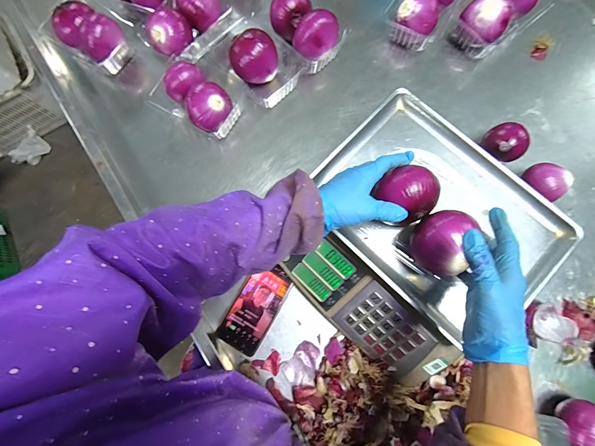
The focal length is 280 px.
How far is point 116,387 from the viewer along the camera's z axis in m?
0.177

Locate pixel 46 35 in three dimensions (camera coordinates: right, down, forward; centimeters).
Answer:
(-55.9, -41.7, 61.7)

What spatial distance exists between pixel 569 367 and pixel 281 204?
575 mm

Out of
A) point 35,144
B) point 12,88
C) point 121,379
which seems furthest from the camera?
point 35,144

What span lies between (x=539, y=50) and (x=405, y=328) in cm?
65.0

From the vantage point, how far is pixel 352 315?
1.469 ft

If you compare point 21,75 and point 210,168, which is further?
point 21,75

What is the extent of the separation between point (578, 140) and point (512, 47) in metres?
0.237

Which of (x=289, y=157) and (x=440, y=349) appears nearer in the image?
(x=440, y=349)

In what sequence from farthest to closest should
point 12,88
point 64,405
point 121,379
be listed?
point 12,88 > point 121,379 > point 64,405

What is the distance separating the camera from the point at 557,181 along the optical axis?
47.1cm

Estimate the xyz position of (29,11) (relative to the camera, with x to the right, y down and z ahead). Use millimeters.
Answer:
(-604, -477, 624)

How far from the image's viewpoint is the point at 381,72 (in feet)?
1.918

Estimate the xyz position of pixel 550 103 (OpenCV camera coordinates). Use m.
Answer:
(0.517, -0.244, 0.566)

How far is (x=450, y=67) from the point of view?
596 millimetres

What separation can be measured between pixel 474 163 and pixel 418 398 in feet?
1.230

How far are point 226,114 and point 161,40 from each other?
0.615 feet

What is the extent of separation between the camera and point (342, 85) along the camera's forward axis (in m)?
0.582

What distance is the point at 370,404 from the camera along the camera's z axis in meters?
0.435

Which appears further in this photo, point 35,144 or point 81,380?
point 35,144

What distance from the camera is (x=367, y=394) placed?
435 millimetres

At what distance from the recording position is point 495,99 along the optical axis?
574 millimetres

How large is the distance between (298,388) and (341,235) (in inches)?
10.56
